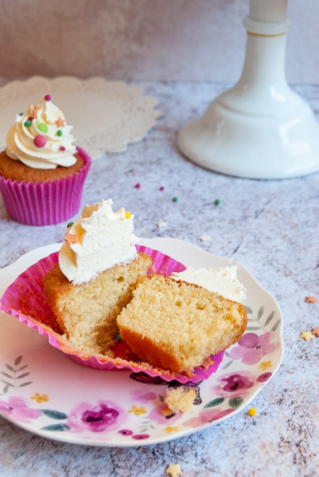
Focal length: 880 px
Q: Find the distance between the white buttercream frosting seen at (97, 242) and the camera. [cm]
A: The white buttercream frosting seen at (97, 242) sits about 49.6 centimetres away.
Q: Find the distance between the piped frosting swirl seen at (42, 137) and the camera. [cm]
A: The piped frosting swirl seen at (42, 137) sits about 61.5 centimetres away.
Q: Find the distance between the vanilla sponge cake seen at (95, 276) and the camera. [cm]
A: The vanilla sponge cake seen at (95, 276) sits about 50.5 centimetres away.
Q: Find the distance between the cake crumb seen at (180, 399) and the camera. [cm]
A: The cake crumb seen at (180, 399) sits about 45.6 centimetres away.
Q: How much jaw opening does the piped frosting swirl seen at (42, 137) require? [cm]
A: 5.1 centimetres, roughly.
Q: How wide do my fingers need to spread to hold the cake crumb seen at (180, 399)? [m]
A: Approximately 0.017 metres.
